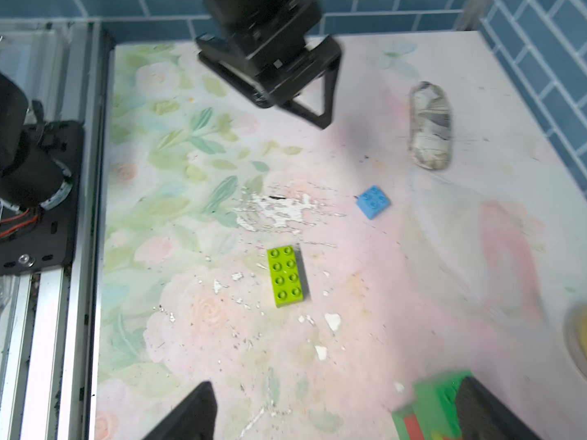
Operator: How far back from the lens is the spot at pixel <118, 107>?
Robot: About 46.3 cm
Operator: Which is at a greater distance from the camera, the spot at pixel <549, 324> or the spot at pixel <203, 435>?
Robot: The spot at pixel <549, 324>
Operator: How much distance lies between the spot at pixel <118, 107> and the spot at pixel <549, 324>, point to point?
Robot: About 68.1 cm
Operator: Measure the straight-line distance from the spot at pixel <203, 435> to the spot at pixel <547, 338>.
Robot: About 43.4 cm
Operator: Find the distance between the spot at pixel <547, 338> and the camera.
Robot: About 31.5 cm
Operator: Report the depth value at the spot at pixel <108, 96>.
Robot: About 47.8 cm
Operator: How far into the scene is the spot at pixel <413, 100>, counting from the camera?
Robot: About 45.1 cm
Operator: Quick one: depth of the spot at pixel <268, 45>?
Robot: About 20.2 cm
